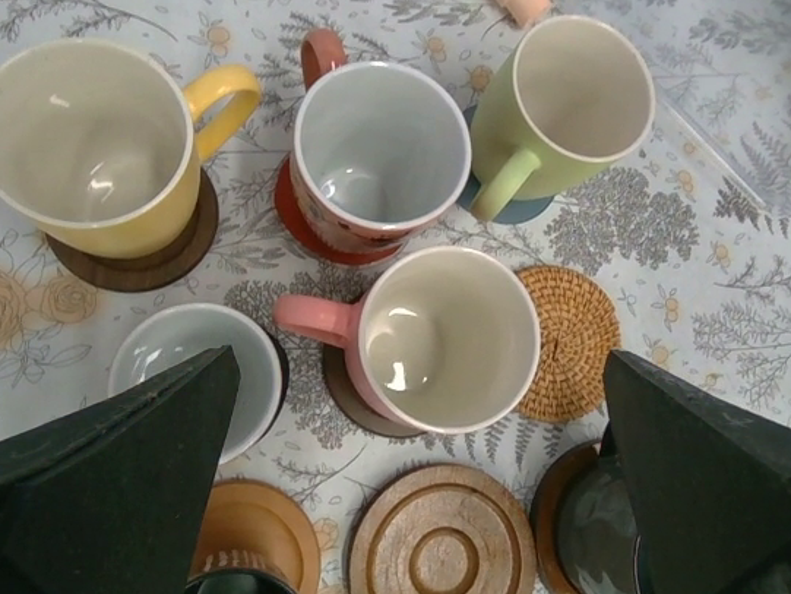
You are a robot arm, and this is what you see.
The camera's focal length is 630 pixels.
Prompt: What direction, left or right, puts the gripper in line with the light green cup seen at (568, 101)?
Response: Right.

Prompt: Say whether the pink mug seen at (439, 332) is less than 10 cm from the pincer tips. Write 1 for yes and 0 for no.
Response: 0

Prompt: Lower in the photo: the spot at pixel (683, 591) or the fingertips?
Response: The spot at pixel (683, 591).

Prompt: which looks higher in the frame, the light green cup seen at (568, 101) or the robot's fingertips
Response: The light green cup seen at (568, 101).

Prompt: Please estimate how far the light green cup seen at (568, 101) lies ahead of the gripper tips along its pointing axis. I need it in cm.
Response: 25.3 cm.

